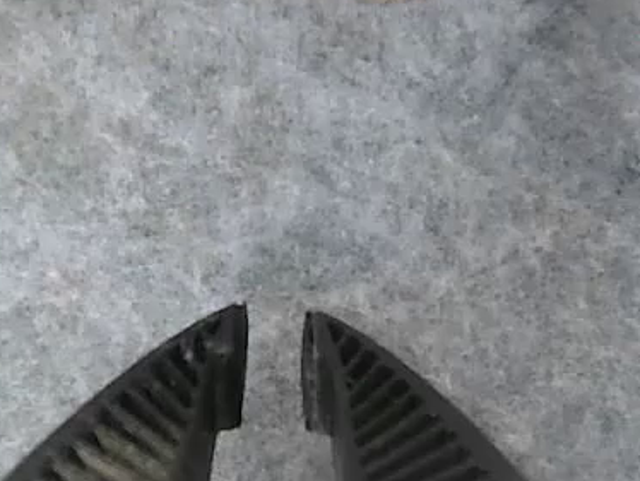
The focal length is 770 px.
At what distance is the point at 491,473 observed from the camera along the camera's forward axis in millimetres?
95

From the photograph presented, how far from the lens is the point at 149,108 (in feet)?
0.519

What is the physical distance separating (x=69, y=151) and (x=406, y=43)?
0.243 feet

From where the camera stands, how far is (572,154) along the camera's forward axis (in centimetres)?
16.2

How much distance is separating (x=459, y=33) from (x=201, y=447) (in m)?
0.103

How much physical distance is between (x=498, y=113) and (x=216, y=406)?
0.295 feet

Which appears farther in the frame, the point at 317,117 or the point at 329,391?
the point at 317,117

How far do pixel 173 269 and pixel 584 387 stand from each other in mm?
88

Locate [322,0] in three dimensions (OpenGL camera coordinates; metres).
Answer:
(0.001, 0.051, -0.163)

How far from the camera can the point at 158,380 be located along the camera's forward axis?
11.2 centimetres

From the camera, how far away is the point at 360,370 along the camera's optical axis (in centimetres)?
12.1

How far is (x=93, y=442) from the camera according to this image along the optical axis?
99 millimetres

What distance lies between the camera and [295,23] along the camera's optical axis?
0.531 ft

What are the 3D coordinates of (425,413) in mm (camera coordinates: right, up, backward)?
(14, -24, -107)

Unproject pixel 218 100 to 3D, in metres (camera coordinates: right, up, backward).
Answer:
(-0.021, 0.029, -0.159)

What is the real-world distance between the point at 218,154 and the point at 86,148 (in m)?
0.026

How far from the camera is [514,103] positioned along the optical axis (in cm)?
16.6

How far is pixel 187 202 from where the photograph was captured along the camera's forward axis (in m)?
0.158

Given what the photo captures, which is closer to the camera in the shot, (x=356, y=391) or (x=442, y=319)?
(x=356, y=391)

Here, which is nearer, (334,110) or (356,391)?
(356,391)

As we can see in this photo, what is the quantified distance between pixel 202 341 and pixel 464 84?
3.25 inches
